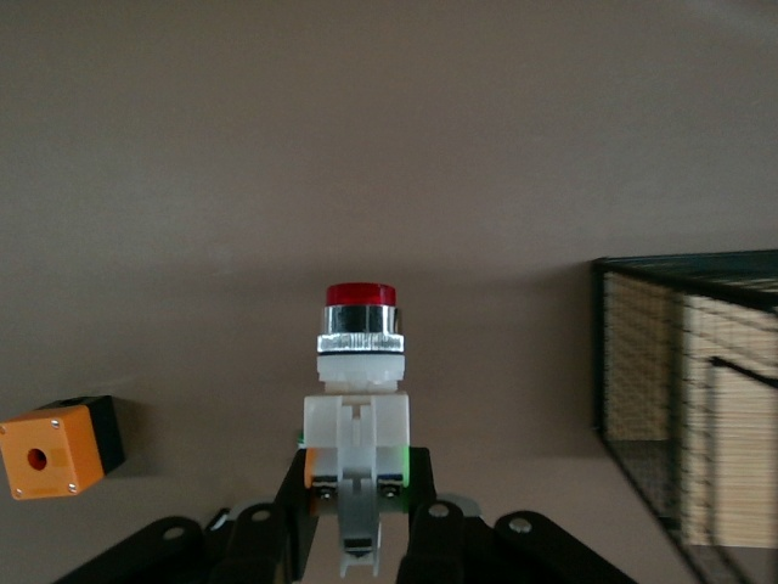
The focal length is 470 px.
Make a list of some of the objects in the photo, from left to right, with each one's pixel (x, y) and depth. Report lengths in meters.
1. orange black box: [61, 448]; 0.433 m
2. black wire mesh basket: [686, 347]; 0.255 m

